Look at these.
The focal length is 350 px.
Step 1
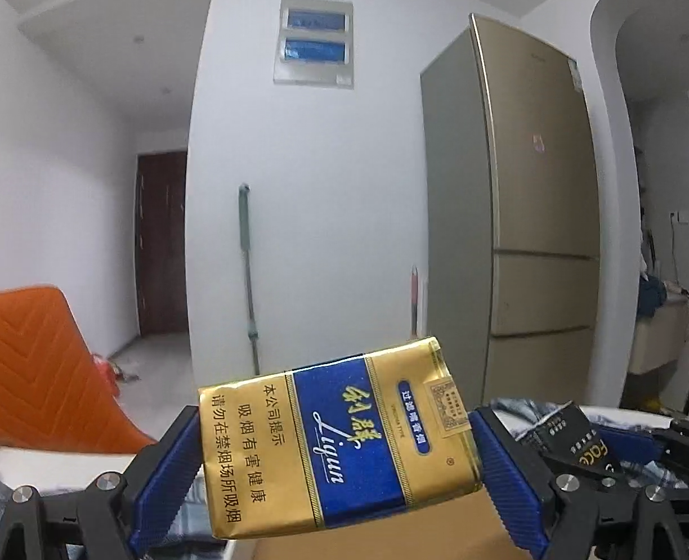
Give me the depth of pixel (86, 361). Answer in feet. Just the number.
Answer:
2.1
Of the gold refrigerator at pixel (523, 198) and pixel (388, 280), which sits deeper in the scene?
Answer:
pixel (388, 280)
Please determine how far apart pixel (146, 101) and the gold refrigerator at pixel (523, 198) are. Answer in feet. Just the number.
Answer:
11.1
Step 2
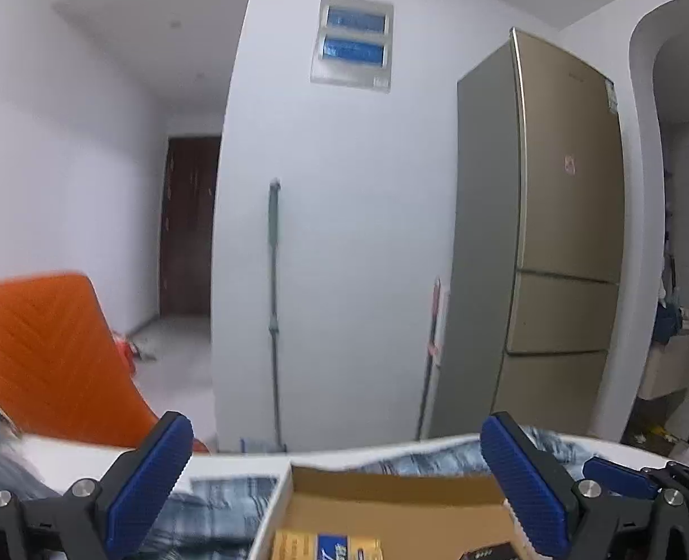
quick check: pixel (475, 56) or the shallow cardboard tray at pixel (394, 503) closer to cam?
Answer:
shallow cardboard tray at pixel (394, 503)
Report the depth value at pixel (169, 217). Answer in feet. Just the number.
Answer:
12.1
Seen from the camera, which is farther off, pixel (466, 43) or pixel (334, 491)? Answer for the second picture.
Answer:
pixel (466, 43)
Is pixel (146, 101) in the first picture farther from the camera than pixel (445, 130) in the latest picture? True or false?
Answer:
True.
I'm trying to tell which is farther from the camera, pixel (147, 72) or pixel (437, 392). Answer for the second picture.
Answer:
pixel (147, 72)
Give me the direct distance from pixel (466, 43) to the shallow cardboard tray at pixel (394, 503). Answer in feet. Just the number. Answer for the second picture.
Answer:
5.9
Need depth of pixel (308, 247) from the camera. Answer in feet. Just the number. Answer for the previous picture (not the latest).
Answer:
4.3
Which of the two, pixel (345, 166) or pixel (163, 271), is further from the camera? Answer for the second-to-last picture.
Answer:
pixel (163, 271)
